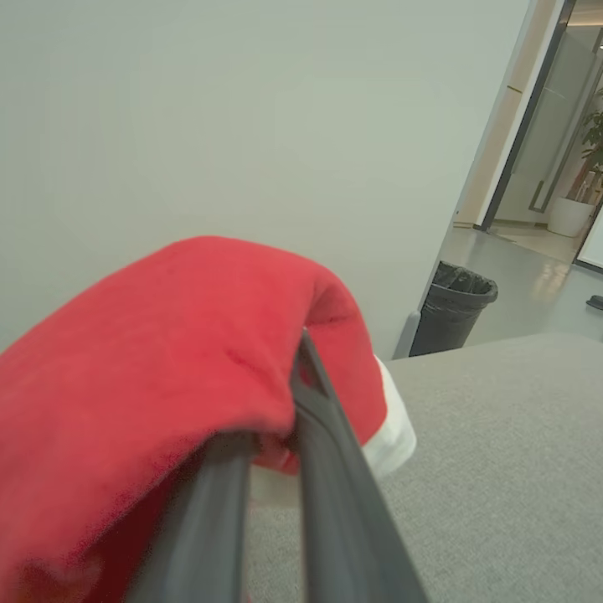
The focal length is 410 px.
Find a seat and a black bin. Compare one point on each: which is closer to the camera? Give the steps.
Seat: pixel (560, 468), depth ≈ 35.2 cm
Black bin: pixel (452, 306), depth ≈ 104.3 cm
Depths: 35.2 < 104.3
Closer to the camera: seat
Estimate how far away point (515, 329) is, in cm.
178.5
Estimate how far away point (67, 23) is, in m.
0.452
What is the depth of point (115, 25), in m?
0.475
